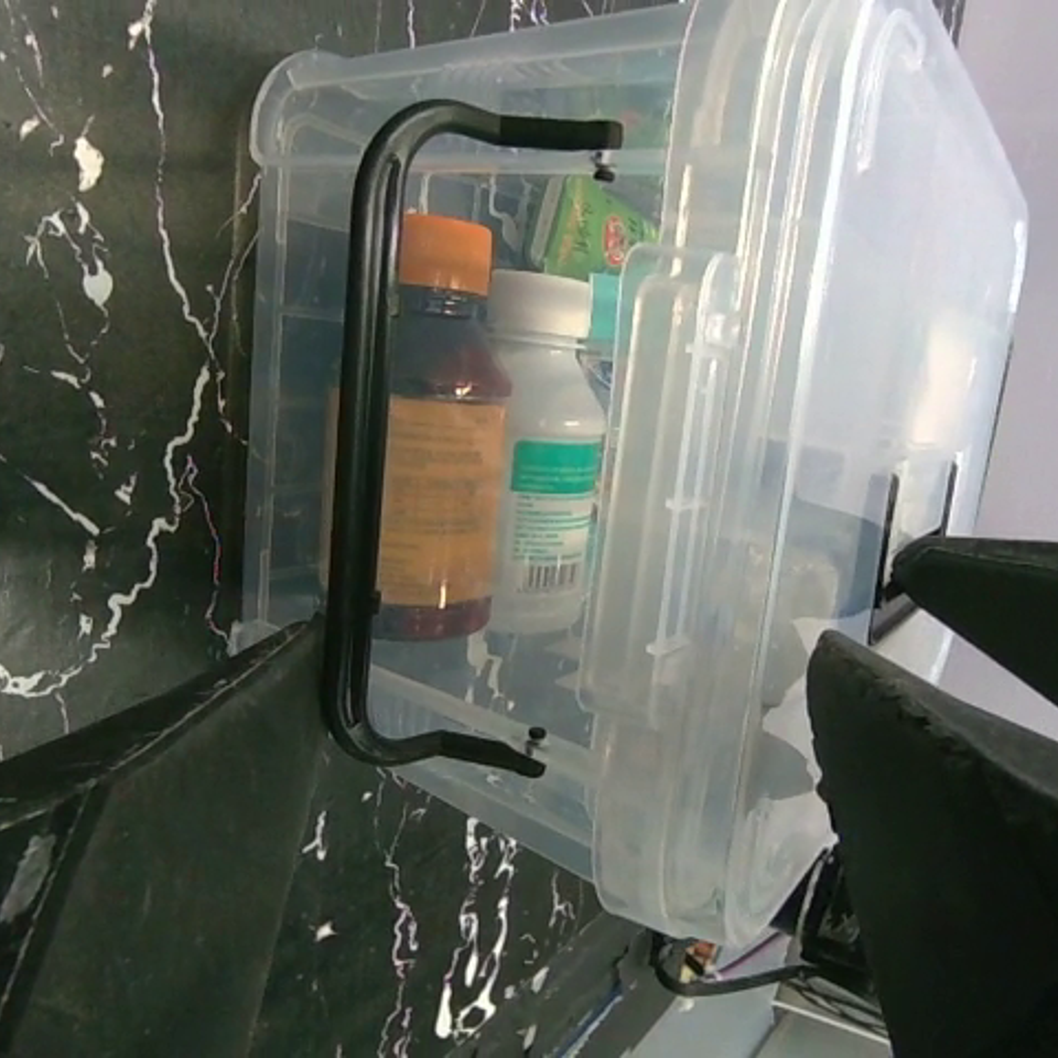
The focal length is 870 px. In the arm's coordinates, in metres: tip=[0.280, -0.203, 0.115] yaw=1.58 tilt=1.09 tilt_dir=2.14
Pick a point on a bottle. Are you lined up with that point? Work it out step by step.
Bottle: at (444, 479)
Going straight down, the gripper lands at: (566, 644)
Error right in the image ≈ 0.034 m, after correcting for the viewing angle (in raw pixels, the point is left of the landing spot)
Error up in the image ≈ 0.011 m
Image right, in the arm's axes = (cos(yaw), sin(yaw)) = (cos(1.58), sin(1.58)) = (-0.009, 1.000)
Image up, in the arm's axes = (-sin(yaw), cos(yaw)) = (-1.000, -0.009)
Move = error right × image right + error up × image up = 0.034 × (-0.009, 1.000) + 0.011 × (-1.000, -0.009) = (-0.011, 0.034) m
Target = tip + move = (0.280, -0.203) + (-0.011, 0.034) = (0.269, -0.169) m
Distance to move = √((-0.011)² + 0.034²) = 0.036 m
Lined up (within 0.02 m)? 0.036 ≥ 0.02, so no
